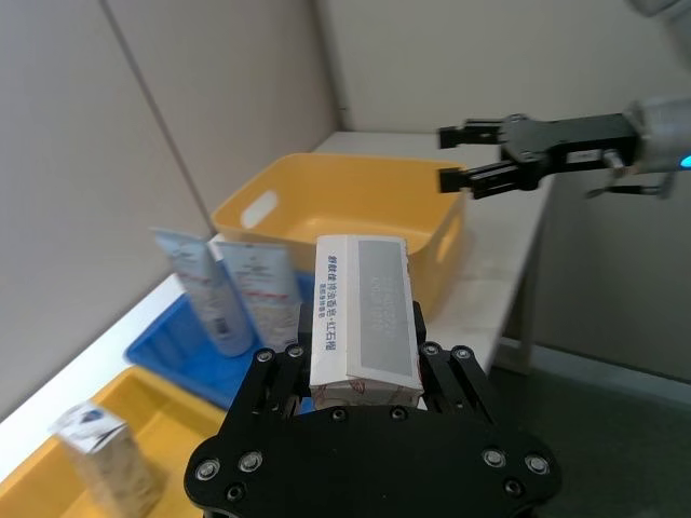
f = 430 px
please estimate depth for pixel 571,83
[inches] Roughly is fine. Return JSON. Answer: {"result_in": 28}
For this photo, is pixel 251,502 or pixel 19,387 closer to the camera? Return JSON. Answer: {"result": "pixel 251,502"}
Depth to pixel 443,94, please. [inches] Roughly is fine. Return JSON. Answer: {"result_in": 33}
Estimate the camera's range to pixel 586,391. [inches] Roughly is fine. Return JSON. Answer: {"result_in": 44}
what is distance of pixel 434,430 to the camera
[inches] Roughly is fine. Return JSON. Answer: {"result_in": 4}
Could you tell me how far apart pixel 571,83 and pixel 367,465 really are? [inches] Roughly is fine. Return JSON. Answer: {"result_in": 32}
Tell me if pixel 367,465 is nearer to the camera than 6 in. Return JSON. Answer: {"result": true}
